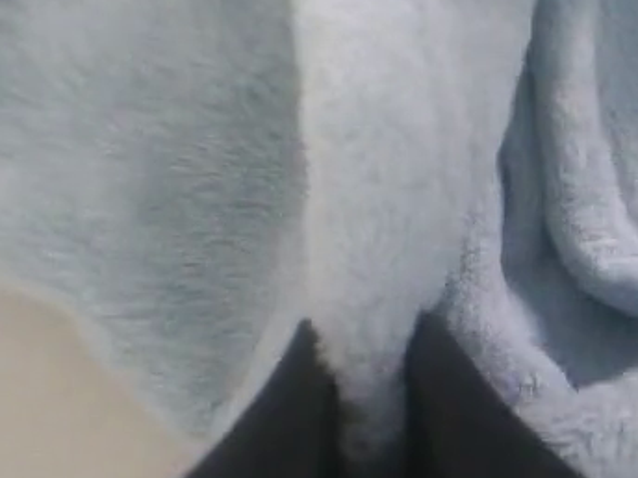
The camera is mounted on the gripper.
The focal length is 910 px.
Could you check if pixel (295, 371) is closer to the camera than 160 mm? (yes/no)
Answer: Yes
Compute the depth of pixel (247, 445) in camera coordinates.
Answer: 85 mm
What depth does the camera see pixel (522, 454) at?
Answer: 82 mm
